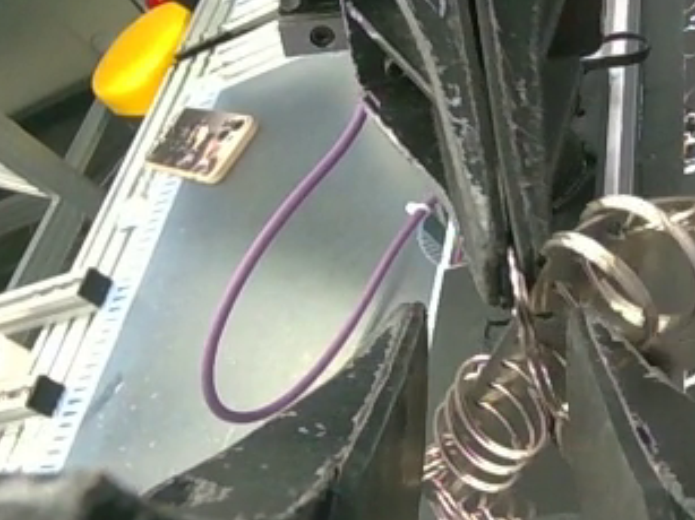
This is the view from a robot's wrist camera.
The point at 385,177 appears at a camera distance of 68.4 centimeters.
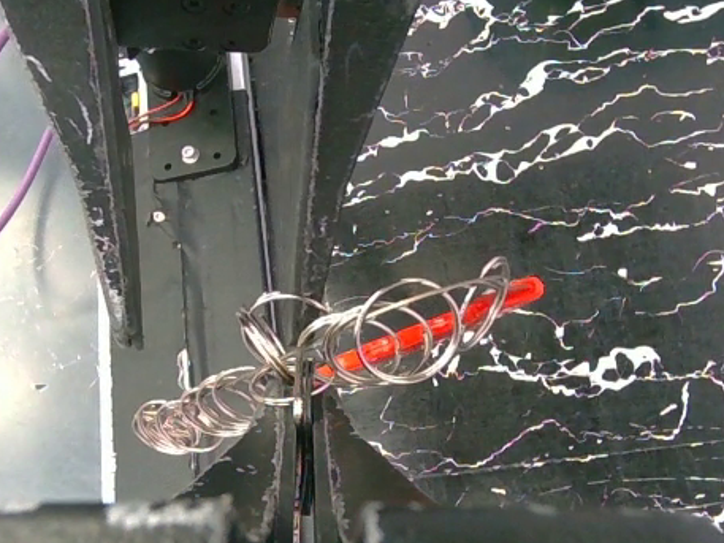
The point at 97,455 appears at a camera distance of 41.2 centimeters.
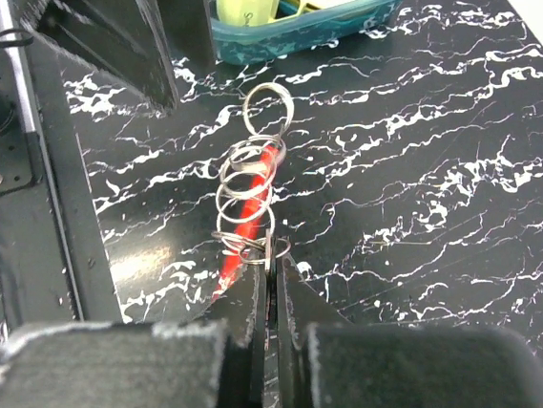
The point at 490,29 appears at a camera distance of 58.9 centimeters.
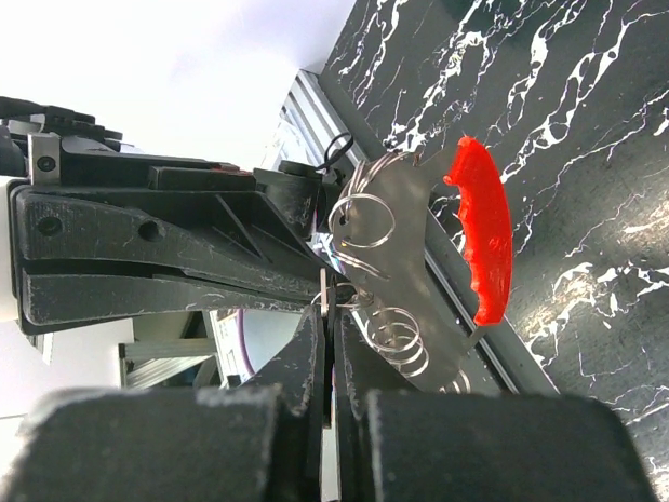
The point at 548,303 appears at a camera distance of 34.2 centimeters.
